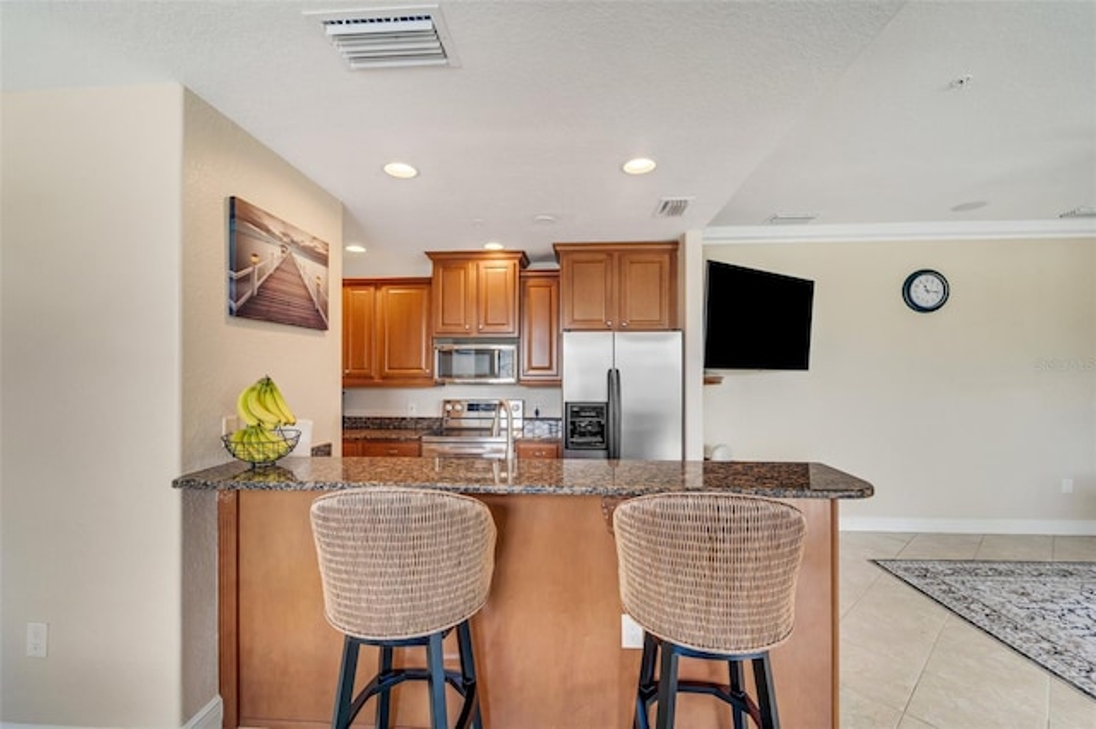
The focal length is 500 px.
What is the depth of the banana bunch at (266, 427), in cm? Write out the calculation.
Edges: (244, 388), (285, 457)
Actual size ≈ 29.6 cm
Size in the image = √((285 - 244)² + (457 - 388)²) = 80 px
Distance = focal length × actual size / size in the image = 500 × 29.6 / 80 = 185.0 cm
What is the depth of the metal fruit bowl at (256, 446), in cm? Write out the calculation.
Edges: (221, 440), (299, 440)
Actual size ≈ 28.5 cm
Size in the image = 299 - 221 = 78 px
Distance = focal length × actual size / size in the image = 500 × 28.5 / 78 = 182.7 cm
